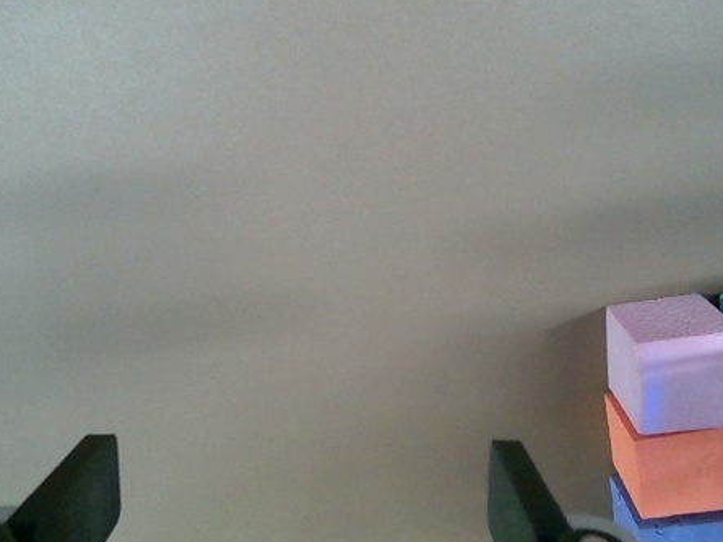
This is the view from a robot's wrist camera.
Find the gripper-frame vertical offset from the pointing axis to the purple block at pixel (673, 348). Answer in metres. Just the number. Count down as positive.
0.022
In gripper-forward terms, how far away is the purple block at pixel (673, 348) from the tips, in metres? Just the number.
0.201
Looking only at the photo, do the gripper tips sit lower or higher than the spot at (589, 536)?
higher
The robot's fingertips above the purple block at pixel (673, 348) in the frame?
no
